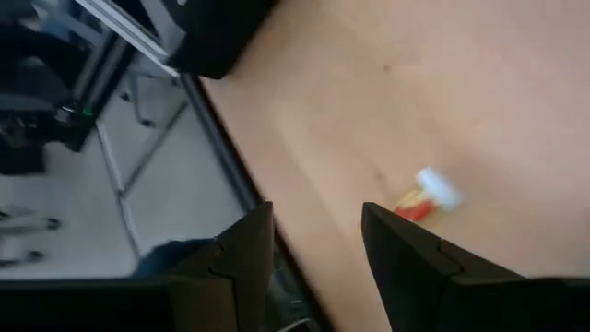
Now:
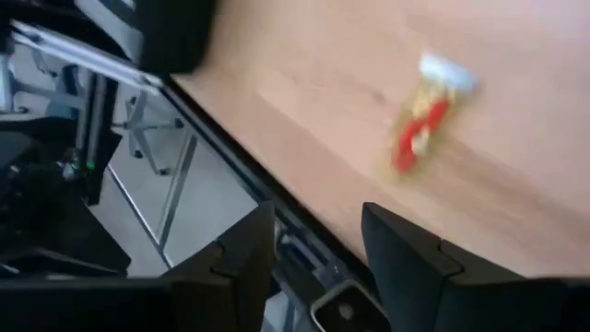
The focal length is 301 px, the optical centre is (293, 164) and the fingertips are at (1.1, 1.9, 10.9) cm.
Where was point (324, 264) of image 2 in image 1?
[286, 293]
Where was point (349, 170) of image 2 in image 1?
[332, 219]
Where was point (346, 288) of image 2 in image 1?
[298, 324]
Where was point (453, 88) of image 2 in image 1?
[438, 199]
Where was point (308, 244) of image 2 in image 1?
[277, 269]
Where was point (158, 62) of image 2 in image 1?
[190, 63]
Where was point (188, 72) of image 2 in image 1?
[216, 78]
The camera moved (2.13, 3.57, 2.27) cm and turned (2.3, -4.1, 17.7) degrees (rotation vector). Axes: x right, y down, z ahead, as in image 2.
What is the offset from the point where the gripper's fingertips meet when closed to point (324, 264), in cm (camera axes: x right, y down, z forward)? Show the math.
Match in image 1: (286, 293)
Lens distortion: small
Corrected for the turn = (286, 293) rotated by (-2.3, 4.1, -17.7) degrees = (350, 301)
Shift in y = 301 - 264 = 37 px
Pixels from centre = 301 - 164 = 137 px
Depth = (focal length * move down - pixels from centre * move ahead) / shift = (301 * 3.57 - 137 * 2.27) / 37 = (1074.57 - 310.99) / 37 = 763.58 / 37 = 20.6 cm
Right of the camera = (x - centre x) * depth / focal length = (324 - 293) * 20.6 / 301 = 2.1 cm
Down from the camera = (y - centre y) * depth / focal length = (264 - 164) * 20.6 / 301 = 6.8 cm
Offset = (right, down, depth) - fingertips = (2.1, 6.8, 20.6) - (1.1, 1.9, 10.9) = (1.0, 4.9, 9.7) cm
If I closed now, would that point be between the fingertips? no
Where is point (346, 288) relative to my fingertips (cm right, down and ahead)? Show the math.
Match in image 1: (298, 324)
Lens distortion: small
Corrected for the turn = (298, 324) rotated by (-2.3, 4.1, -17.7) degrees = (372, 328)
Shift in y = 328 - 288 = 40 px
Pixels from centre = 328 - 164 = 164 px
Depth = (focal length * move down - pixels from centre * move ahead) / shift = (301 * 3.57 - 164 * 2.27) / 40 = (1074.57 - 372.28) / 40 = 702.29 / 40 = 17.6 cm
Right of the camera = (x - centre x) * depth / focal length = (346 - 293) * 17.6 / 301 = 3.1 cm
Down from the camera = (y - centre y) * depth / focal length = (288 - 164) * 17.6 / 301 = 7.3 cm
Offset = (right, down, depth) - fingertips = (3.1, 7.3, 17.6) - (1.1, 1.9, 10.9) = (2.0, 5.4, 6.7) cm
If I closed now, would that point be between the fingertips? no
